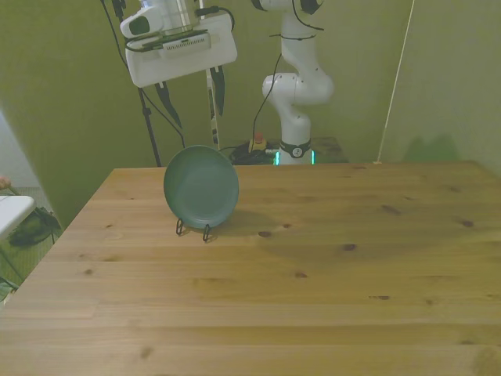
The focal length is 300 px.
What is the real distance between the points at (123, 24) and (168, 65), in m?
0.091
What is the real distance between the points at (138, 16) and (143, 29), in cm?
1.8
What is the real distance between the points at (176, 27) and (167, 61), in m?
0.058
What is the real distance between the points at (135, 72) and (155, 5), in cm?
11.2
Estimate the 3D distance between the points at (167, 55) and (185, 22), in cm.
6.5
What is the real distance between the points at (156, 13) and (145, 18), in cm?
1.8
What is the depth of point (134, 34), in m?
0.489
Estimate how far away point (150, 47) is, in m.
0.521
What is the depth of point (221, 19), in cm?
53.2
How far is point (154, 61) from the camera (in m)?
0.531
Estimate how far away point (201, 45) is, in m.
0.542
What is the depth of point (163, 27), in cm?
49.2
